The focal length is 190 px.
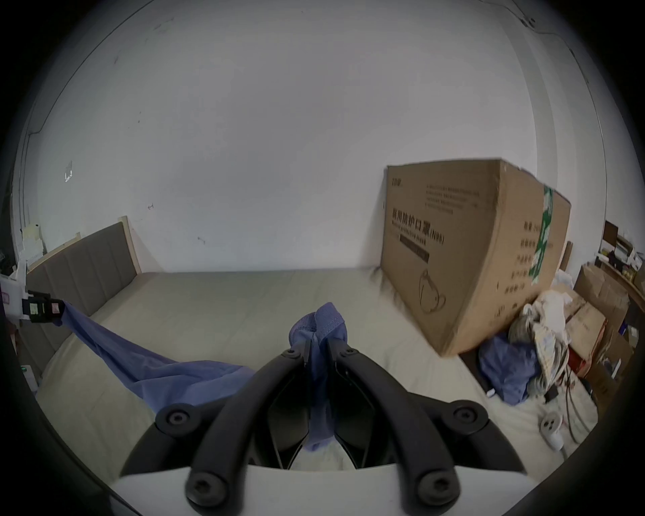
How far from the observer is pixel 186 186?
2.482 ft

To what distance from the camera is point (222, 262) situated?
36.31 inches

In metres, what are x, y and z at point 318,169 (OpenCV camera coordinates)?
(-0.018, -0.392, 0.786)

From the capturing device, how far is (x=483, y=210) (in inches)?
11.36

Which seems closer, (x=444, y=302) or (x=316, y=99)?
(x=444, y=302)

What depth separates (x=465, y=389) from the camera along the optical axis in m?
0.299

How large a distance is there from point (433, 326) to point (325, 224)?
62.7 cm

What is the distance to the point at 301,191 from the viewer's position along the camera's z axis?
0.819 meters

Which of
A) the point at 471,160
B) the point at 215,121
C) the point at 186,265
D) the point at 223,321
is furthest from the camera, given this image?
the point at 186,265

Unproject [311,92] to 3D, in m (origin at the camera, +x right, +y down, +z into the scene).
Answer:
(-0.050, -0.735, 0.638)

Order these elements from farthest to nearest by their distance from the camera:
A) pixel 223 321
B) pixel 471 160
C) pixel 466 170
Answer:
1. pixel 223 321
2. pixel 466 170
3. pixel 471 160

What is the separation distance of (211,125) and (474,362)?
1347 millimetres

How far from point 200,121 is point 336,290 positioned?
1.023 m

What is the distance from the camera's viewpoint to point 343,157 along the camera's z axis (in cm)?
76.8

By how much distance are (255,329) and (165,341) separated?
0.316 m

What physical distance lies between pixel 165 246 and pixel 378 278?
1176 mm

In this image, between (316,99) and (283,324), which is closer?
(283,324)

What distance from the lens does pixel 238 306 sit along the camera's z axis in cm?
64.5

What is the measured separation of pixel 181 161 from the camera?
0.704 m

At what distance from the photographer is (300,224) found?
0.877m

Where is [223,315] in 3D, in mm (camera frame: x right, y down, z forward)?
(-344, 197, 590)

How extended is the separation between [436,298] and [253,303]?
611 mm
